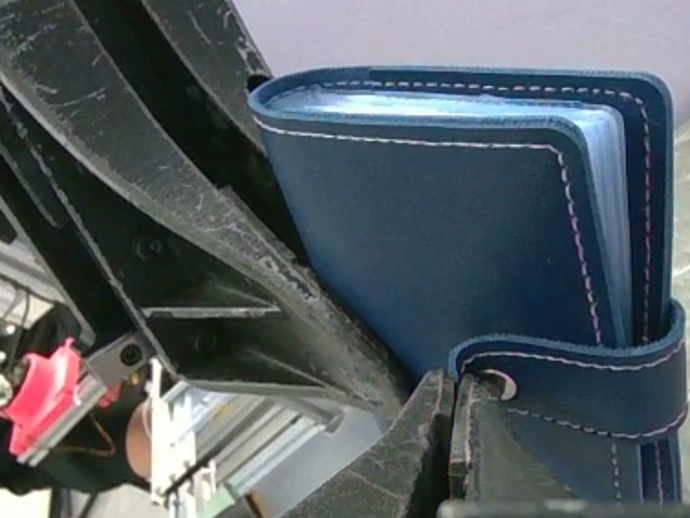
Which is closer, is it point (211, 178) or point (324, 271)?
point (324, 271)

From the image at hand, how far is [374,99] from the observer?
0.143m

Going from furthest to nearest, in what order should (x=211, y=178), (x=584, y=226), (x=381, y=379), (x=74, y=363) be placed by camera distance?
1. (x=74, y=363)
2. (x=211, y=178)
3. (x=381, y=379)
4. (x=584, y=226)

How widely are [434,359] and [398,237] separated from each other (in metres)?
0.030

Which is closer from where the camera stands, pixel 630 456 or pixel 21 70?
pixel 630 456

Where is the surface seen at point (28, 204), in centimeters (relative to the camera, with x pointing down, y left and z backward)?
(-1.3, 7.4, -20.7)

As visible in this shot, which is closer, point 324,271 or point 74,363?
point 324,271

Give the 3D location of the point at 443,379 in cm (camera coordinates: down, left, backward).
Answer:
(2.1, -1.7, -13.7)

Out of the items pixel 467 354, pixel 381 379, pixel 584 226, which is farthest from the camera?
pixel 381 379

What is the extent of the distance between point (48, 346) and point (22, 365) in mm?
58

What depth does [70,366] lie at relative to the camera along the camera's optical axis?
1423mm

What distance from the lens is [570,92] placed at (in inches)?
5.11

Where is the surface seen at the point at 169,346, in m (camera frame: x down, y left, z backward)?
(0.023, 0.043, -0.213)

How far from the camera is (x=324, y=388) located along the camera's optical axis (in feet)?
0.614

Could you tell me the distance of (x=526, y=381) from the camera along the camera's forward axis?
0.143m

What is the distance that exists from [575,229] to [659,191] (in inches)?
0.63

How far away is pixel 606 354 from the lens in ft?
0.432

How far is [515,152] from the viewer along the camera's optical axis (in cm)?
12.3

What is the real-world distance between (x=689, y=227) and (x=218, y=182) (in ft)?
1.784

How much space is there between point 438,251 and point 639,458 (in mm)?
55

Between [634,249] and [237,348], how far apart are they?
11.5 cm

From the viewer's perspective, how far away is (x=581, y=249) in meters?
0.127

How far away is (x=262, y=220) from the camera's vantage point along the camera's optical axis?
0.190 m
